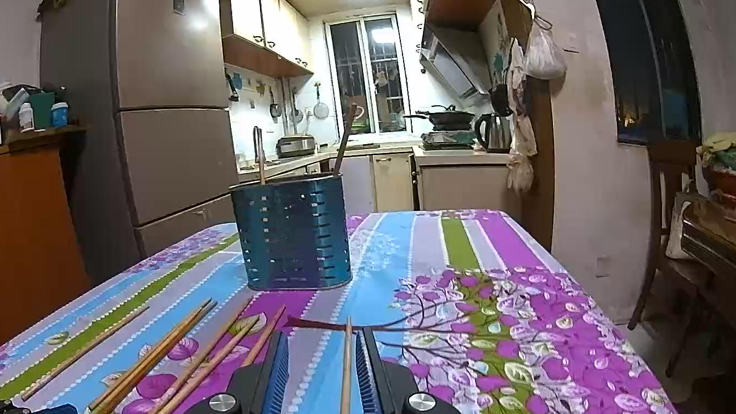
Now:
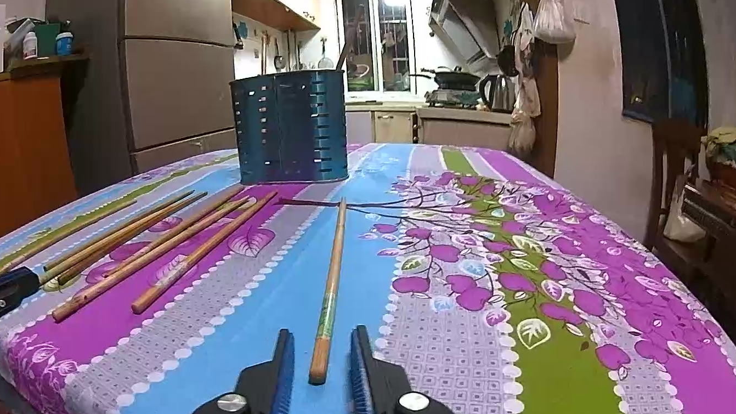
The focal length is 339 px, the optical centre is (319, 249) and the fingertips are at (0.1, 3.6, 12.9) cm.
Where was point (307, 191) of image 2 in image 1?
[314, 305]
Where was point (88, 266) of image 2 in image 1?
[119, 402]
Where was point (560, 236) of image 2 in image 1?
[551, 354]
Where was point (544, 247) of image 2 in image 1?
[533, 373]
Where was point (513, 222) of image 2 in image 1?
[508, 340]
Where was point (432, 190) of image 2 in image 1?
[433, 298]
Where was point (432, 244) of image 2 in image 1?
[431, 385]
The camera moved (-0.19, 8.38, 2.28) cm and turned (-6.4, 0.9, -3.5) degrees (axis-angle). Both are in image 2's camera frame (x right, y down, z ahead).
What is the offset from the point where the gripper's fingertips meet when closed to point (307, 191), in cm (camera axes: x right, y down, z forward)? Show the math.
Same point in image 1: (314, 305)
Lens distortion: small
With the camera's turn undone = (314, 305) rotated by (6.4, -0.9, 3.5) degrees = (307, 266)
Parallax in y = 266 - 191 = 75 px
Pixels from centre = 266 - 249 = 17 px
Depth = (focal length * move down - pixels from centre * move ahead) / parallax = (339 * 8.38 - 17 * 2.28) / 75 = (2840.82 - 38.76) / 75 = 2802.06 / 75 = 37.4 cm
Right of the camera = (x - centre x) * depth / focal length = (307 - 319) * 37.4 / 339 = -1.3 cm
Down from the camera = (y - centre y) * depth / focal length = (191 - 249) * 37.4 / 339 = -6.4 cm
From the fingertips = (right, down, depth) - fingertips = (-1.3, -6.4, 37.4) - (0.1, 3.6, 12.9) = (-1.4, -10.0, 24.5) cm
Between the fingers? no
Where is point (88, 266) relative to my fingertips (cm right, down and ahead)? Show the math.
Same point in image 1: (119, 402)
Lens distortion: too large to triangulate
Depth by eye: about 22.8 cm
Right of the camera: about -18.8 cm
Down from the camera: about 1.4 cm
From the fingertips = (right, down, depth) - fingertips = (-18.8, 1.4, 22.8) - (0.1, 3.6, 12.9) = (-18.9, -2.2, 9.9) cm
Between the fingers? no
